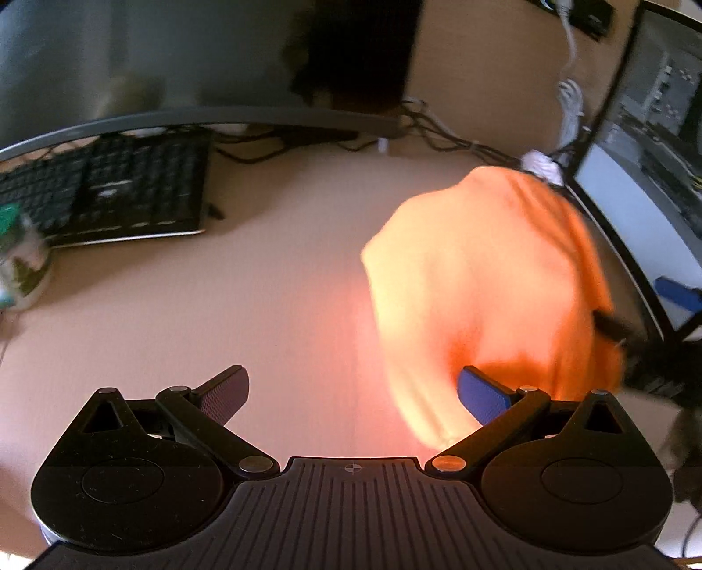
Identify whichever of pixel (295, 272) and pixel (367, 163) lies farther from the camera.
=> pixel (367, 163)
Identify whichever of pixel (236, 287) and pixel (121, 482) lies farther from the camera.
=> pixel (236, 287)
Identify whichever of pixel (115, 401) and pixel (106, 233) lies farther from the camera.
=> pixel (106, 233)
Estimate the distance from the camera to pixel (137, 281).
=> 24.1 cm
Kindly provide the distance between pixel (121, 482) and pixel (115, 401).
=> 3.7 cm
